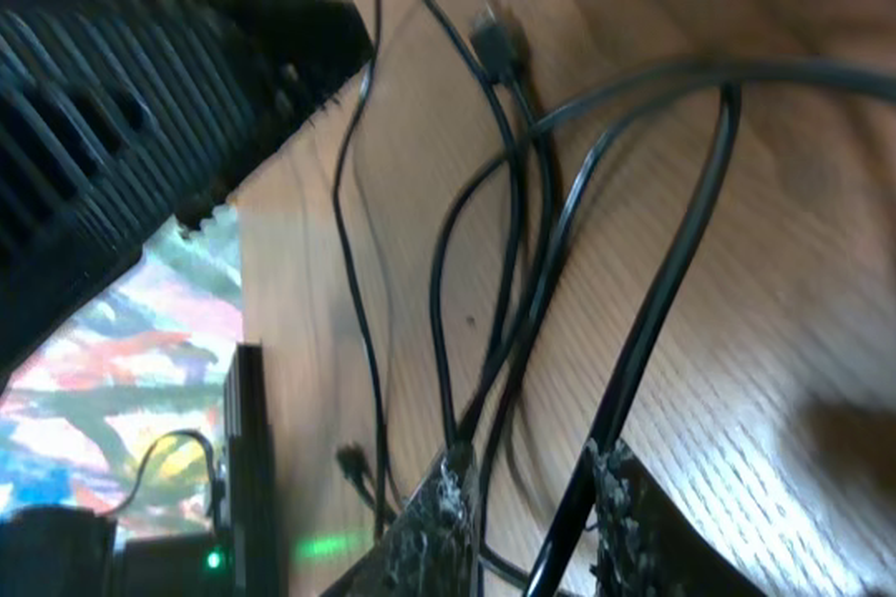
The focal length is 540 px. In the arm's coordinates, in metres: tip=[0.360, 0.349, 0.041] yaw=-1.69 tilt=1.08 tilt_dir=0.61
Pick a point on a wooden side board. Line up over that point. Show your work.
Wooden side board: pixel (843, 425)
Where the gripper would land: (691, 486)
Gap right in the picture ≈ 0.036 m
Gap up in the picture ≈ 0.012 m
Picture right, in the arm's axes = (cos(yaw), sin(yaw)) = (cos(-1.69), sin(-1.69)) = (-0.119, -0.993)
Picture up, in the arm's axes = (-sin(yaw), cos(yaw)) = (0.993, -0.119)
Move = gap right * picture right + gap up * picture up = 0.036 * (-0.119, -0.993) + 0.012 * (0.993, -0.119) = (0.008, -0.037) m
New position = tip + move = (0.360, 0.349) + (0.008, -0.037) = (0.368, 0.312) m
Distance to move = sqrt(0.008^2 + (-0.037)^2) = 0.038 m
Lined up to begin with (within 0.02 m)? 0.038 >= 0.02, so no
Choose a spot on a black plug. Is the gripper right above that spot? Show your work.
Black plug: pixel (496, 38)
Where the gripper would land: (691, 486)
Gap right in the picture ≈ -0.066 m
Gap up in the picture ≈ 0.168 m
Picture right, in the arm's axes = (cos(yaw), sin(yaw)) = (cos(-1.69), sin(-1.69)) = (-0.119, -0.993)
Picture up, in the arm's axes = (-sin(yaw), cos(yaw)) = (0.993, -0.119)
Move = gap right * picture right + gap up * picture up = -0.066 * (-0.119, -0.993) + 0.168 * (0.993, -0.119) = (0.175, 0.046) m
New position = tip + move = (0.360, 0.349) + (0.175, 0.046) = (0.535, 0.395) m
Distance to move = sqrt(0.175^2 + 0.046^2) = 0.181 m
Lined up (within 0.02 m)? 0.181 >= 0.02, so no
